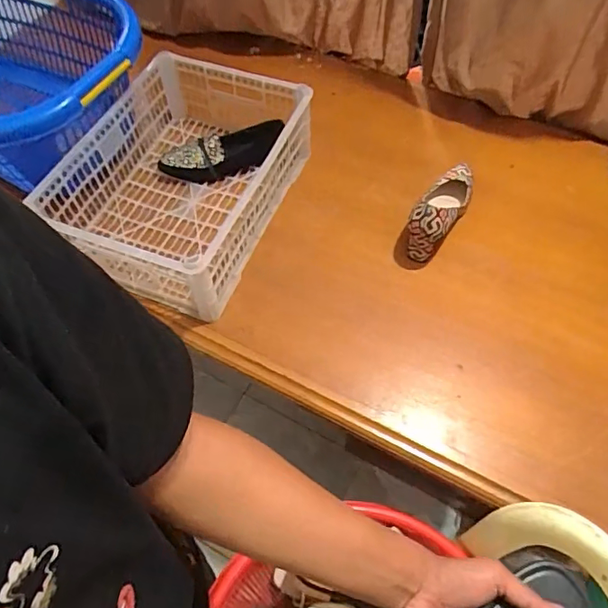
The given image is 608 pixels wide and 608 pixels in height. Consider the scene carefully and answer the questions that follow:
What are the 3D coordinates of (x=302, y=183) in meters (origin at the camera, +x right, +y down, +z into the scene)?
(-0.003, -0.245, 1.031)

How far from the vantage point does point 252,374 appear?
0.79 meters

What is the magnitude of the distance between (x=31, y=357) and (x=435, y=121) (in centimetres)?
97.3

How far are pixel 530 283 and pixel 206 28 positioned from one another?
95.0cm

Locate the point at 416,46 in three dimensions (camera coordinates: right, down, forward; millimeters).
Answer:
(236, -540, 1068)

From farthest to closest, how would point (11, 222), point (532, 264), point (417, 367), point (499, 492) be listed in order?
point (532, 264) → point (417, 367) → point (499, 492) → point (11, 222)

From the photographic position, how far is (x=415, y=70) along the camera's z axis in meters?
1.12

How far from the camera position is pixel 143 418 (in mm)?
326

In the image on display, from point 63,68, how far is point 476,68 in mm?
860

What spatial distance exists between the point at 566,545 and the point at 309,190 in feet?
2.36

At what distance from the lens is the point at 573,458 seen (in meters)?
0.70

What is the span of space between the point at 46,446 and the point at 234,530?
221mm

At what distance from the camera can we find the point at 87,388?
267 mm

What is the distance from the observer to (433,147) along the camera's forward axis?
3.288 feet

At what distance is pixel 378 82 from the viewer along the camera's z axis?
115.5 centimetres

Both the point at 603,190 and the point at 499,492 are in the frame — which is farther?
the point at 603,190

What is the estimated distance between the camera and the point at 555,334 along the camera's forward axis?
2.661 ft

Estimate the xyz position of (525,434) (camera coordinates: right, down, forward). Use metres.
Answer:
(0.312, 0.184, 0.719)

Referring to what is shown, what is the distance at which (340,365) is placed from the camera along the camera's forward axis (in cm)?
78.4

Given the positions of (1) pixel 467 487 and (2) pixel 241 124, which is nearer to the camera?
(1) pixel 467 487

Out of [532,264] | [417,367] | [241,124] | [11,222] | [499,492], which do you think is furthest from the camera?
[241,124]

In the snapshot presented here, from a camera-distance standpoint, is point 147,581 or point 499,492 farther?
point 499,492

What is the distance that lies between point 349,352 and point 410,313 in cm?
12.5
